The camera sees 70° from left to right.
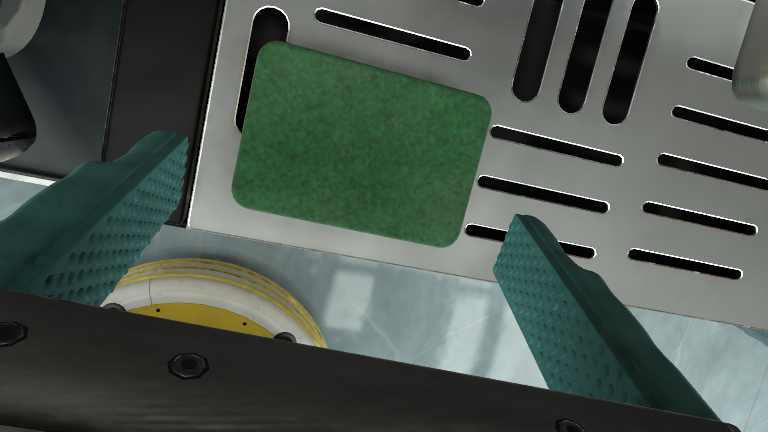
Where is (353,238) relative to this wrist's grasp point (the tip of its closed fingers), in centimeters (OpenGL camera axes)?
(-0.3, -1.3, -6.8)

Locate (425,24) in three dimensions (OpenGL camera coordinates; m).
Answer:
(0.018, 0.084, -0.240)

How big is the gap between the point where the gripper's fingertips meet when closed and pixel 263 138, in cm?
4.8

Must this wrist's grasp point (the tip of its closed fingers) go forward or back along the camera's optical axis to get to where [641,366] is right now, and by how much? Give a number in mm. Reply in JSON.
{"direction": "back", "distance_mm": 71}

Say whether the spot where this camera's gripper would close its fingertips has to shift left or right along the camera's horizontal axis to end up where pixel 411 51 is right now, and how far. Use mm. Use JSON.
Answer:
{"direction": "right", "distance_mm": 23}

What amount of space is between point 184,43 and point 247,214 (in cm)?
7.6

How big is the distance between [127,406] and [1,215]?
4.085ft

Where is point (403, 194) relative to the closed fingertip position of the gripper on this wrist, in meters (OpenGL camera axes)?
(0.019, 0.006, -0.035)

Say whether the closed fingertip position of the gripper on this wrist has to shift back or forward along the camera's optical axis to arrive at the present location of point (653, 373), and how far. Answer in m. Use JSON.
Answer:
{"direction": "back", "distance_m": 0.073}

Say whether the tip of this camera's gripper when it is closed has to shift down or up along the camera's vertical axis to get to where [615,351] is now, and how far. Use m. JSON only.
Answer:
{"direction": "down", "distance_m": 0.032}

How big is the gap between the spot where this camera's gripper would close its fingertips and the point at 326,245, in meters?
0.070

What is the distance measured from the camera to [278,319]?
1.010 meters

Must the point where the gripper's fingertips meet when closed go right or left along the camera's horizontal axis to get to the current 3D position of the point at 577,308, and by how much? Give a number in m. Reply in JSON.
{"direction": "right", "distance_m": 0.060}

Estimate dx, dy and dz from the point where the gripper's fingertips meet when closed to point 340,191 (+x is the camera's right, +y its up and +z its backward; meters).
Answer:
(-0.006, 0.007, -0.030)

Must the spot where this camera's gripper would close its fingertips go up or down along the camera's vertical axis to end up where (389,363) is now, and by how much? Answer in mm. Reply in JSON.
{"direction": "down", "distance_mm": 23}

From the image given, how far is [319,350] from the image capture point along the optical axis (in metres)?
0.075

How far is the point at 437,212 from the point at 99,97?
19.0cm

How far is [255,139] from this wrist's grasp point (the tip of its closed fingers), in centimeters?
5.0

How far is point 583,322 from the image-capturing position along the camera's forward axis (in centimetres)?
13.2

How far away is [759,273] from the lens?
298 mm
